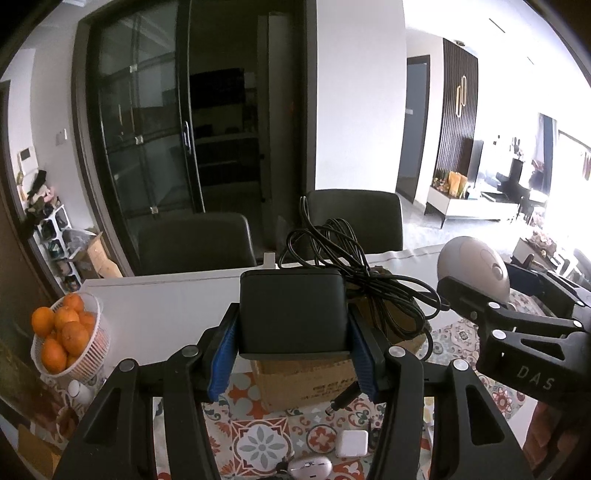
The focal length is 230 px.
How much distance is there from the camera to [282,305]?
102 millimetres

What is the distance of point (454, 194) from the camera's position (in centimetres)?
206.5

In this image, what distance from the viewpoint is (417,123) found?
8.503 ft

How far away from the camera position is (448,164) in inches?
85.84

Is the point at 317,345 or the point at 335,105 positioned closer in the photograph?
the point at 317,345

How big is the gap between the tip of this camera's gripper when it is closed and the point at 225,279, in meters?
0.461

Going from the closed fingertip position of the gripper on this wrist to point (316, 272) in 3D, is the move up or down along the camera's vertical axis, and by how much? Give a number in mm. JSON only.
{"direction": "up", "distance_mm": 25}

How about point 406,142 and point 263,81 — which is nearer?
point 263,81

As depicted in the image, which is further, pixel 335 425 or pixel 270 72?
pixel 270 72

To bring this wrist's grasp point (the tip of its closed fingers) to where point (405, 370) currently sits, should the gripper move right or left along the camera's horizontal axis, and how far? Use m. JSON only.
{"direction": "right", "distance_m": 0.039}

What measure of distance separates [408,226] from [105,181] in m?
2.863

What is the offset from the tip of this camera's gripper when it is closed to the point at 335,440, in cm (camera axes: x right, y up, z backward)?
(6.5, -25.4, -12.3)

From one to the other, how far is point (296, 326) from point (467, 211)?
2986mm

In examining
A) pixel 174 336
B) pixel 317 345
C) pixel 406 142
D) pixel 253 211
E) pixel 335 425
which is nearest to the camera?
pixel 317 345

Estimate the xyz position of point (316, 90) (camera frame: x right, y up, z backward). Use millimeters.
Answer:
(126, 881, -1016)

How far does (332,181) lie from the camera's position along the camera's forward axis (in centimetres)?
136.5

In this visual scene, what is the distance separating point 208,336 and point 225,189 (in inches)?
86.29

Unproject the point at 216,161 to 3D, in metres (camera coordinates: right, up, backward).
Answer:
(-0.627, 0.731, -1.683)

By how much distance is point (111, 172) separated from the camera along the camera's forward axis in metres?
1.129

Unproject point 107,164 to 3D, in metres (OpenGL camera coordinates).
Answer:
(-1.267, 0.590, -1.077)

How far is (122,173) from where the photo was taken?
3.822 feet

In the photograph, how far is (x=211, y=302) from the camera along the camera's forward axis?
493 millimetres

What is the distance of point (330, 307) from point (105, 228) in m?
1.797

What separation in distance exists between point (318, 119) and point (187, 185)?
0.912 metres

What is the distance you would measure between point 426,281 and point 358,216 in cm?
33.8

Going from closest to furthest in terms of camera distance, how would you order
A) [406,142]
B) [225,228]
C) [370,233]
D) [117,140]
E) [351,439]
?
1. [351,439]
2. [225,228]
3. [370,233]
4. [117,140]
5. [406,142]

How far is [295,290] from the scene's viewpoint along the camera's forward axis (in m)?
0.105
